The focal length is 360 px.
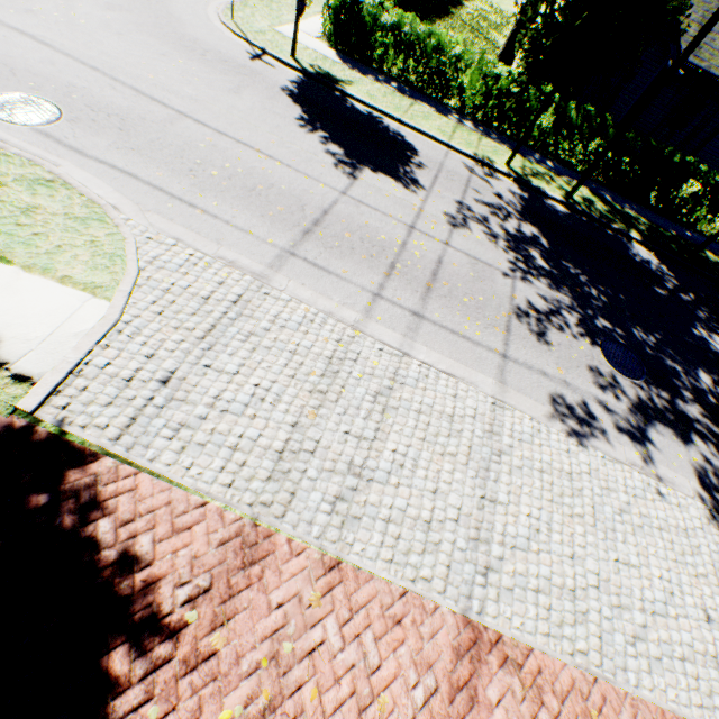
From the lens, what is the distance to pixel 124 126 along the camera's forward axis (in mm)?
7449

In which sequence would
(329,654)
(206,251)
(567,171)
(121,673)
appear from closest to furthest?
(121,673)
(329,654)
(206,251)
(567,171)

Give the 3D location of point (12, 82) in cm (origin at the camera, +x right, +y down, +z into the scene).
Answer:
(-689, -550, 714)

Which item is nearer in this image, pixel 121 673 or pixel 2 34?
pixel 121 673

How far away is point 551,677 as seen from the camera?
13.4 ft

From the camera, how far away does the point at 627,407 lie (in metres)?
7.13

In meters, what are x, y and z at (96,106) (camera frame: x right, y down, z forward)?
(-5.52, -5.31, 7.54)

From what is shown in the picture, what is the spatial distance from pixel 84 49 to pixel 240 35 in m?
5.18

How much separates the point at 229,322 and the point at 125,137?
16.8 ft

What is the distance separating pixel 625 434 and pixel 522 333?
8.52 feet

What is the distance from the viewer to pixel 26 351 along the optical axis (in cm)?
433

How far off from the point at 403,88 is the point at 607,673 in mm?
16731

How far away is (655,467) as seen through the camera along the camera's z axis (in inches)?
253

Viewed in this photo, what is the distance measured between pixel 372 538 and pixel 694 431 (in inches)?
288

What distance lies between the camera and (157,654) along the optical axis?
314 cm

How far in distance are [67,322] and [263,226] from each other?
3.65 m

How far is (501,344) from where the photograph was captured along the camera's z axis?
23.2 ft

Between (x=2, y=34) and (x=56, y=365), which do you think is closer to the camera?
(x=56, y=365)

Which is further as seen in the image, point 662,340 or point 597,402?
point 662,340

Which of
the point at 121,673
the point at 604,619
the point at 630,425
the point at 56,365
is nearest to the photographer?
the point at 121,673

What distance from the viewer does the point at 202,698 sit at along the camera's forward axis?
3.06 m

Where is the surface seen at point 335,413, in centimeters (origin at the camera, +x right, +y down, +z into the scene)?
(-34, 77, 510)

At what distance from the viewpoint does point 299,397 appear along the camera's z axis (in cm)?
509
